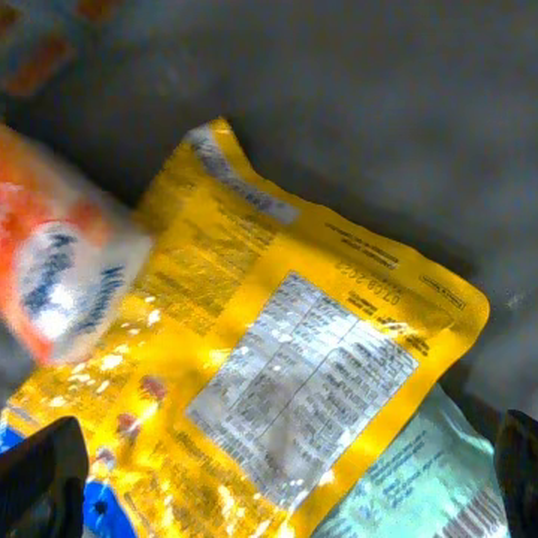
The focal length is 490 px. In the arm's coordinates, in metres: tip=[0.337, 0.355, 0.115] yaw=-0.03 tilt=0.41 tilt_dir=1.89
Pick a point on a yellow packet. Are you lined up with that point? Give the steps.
Yellow packet: pixel (287, 335)
Spot straight below the gripper: (321, 357)
Gap right in the picture ≈ -0.011 m
Gap up in the picture ≈ 0.007 m
Picture right, in the arm's axes = (cos(yaw), sin(yaw)) = (cos(-0.03), sin(-0.03)) = (1.000, -0.030)
Picture up, in the arm's axes = (-sin(yaw), cos(yaw)) = (0.030, 1.000)
Move = gap right × picture right + gap up × picture up = -0.011 × (1.000, -0.030) + 0.007 × (0.030, 1.000) = (-0.011, 0.007) m
Goal = tip + move = (0.337, 0.355) + (-0.011, 0.007) = (0.326, 0.362) m
Length of the move = √((-0.011)² + 0.007²) = 0.013 m
Lined up (within 0.02 m)? 0.013 < 0.02, so yes
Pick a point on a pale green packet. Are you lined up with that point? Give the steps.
Pale green packet: pixel (423, 493)
Spot straight below the gripper: (321, 357)
Gap right in the picture ≈ 0.034 m
Gap up in the picture ≈ -0.043 m
Picture right, in the arm's axes = (cos(yaw), sin(yaw)) = (cos(-0.03), sin(-0.03)) = (1.000, -0.030)
Picture up, in the arm's axes = (-sin(yaw), cos(yaw)) = (0.030, 1.000)
Move = gap right × picture right + gap up × picture up = 0.034 × (1.000, -0.030) + (-0.043) × (0.030, 1.000) = (0.033, -0.044) m
Goal = tip + move = (0.337, 0.355) + (0.033, -0.044) = (0.370, 0.311) m
Length of the move = √(0.033² + (-0.044)²) = 0.055 m
Lined up (within 0.02 m)? 0.055 ≥ 0.02, so no
